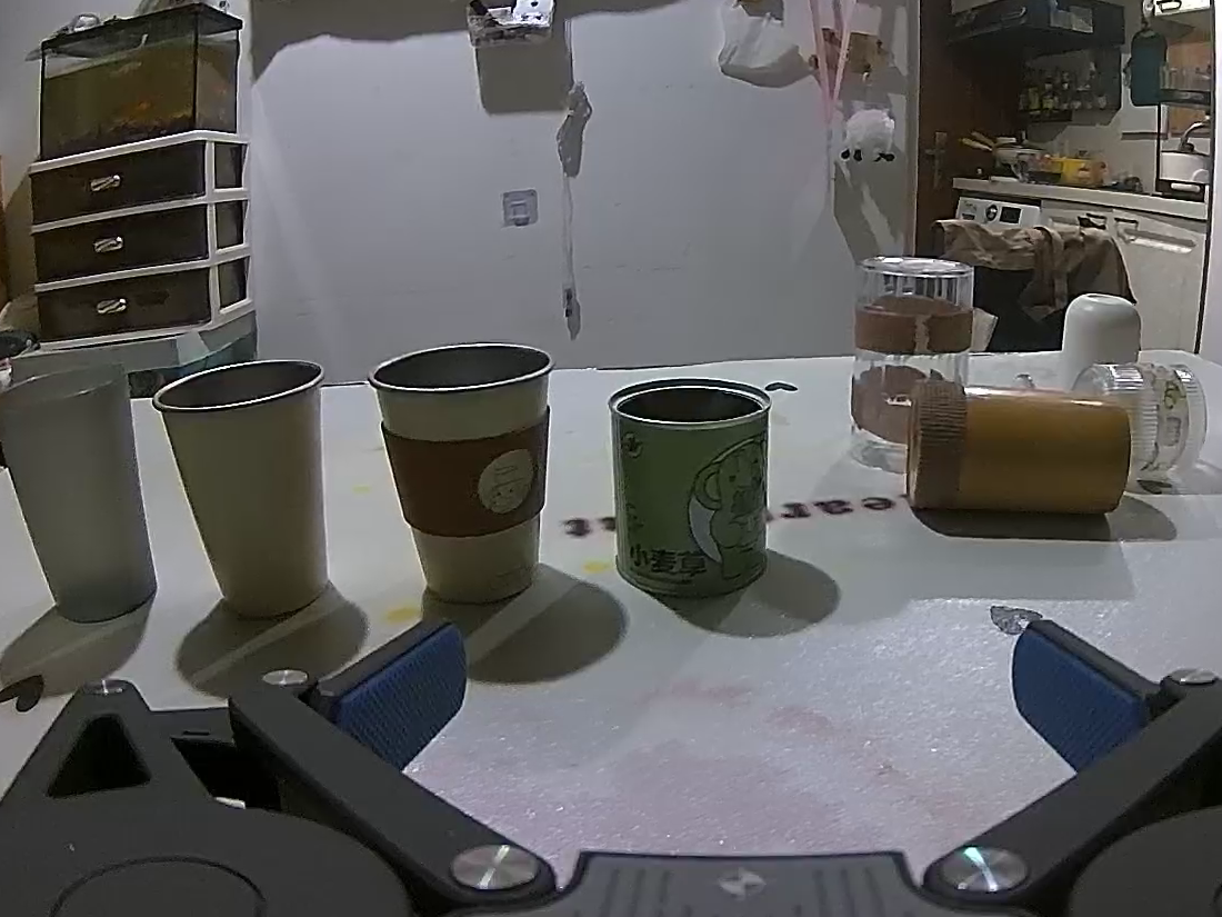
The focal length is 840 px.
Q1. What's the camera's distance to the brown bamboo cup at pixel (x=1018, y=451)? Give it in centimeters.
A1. 39.6 cm

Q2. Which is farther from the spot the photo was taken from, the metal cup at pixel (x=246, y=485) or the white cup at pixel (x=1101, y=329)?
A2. the white cup

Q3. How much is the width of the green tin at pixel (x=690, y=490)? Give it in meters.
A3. 0.065 m

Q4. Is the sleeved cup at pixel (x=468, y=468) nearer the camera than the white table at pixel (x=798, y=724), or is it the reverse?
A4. the white table

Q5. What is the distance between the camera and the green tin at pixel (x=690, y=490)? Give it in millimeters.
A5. 330 mm

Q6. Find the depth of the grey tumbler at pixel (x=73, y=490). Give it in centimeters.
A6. 27.1 cm

